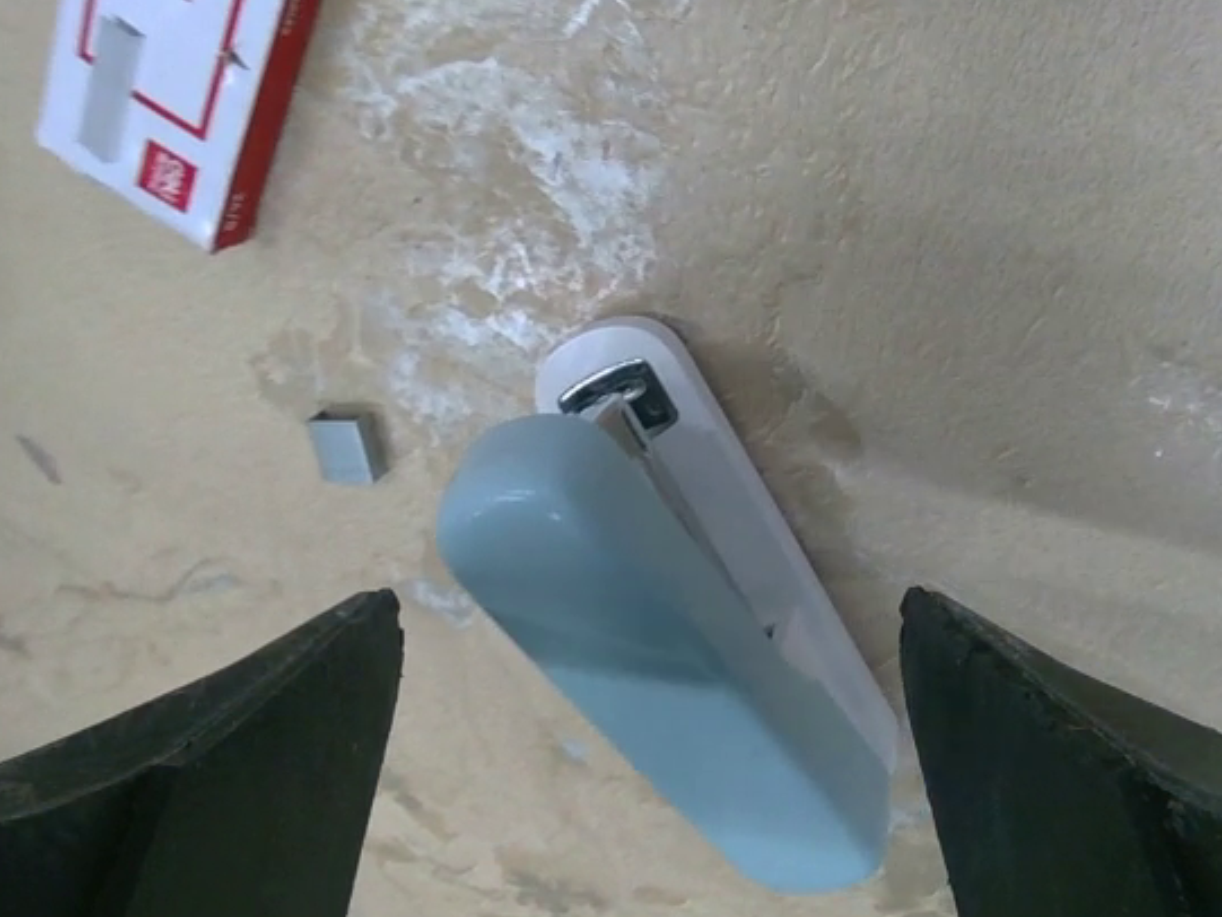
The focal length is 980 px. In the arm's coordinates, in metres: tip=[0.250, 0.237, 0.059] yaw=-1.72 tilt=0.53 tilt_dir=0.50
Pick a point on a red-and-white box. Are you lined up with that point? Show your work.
Red-and-white box: at (186, 16)
Going straight down, the gripper lands at: (640, 667)
Gap right in the picture: about -0.087 m
Gap up in the picture: about 0.091 m
Picture right, in the arm's axes = (cos(yaw), sin(yaw)) = (cos(-1.72), sin(-1.72)) = (-0.149, -0.989)
Picture up, in the arm's axes = (-sin(yaw), cos(yaw)) = (0.989, -0.149)
Move = gap right * picture right + gap up * picture up = -0.087 * (-0.149, -0.989) + 0.091 * (0.989, -0.149) = (0.103, 0.072) m
New position = tip + move = (0.250, 0.237) + (0.103, 0.072) = (0.353, 0.309) m
Distance to move = sqrt(0.103^2 + 0.072^2) = 0.126 m
Lined up (within 0.02 m)? 0.126 >= 0.02, so no
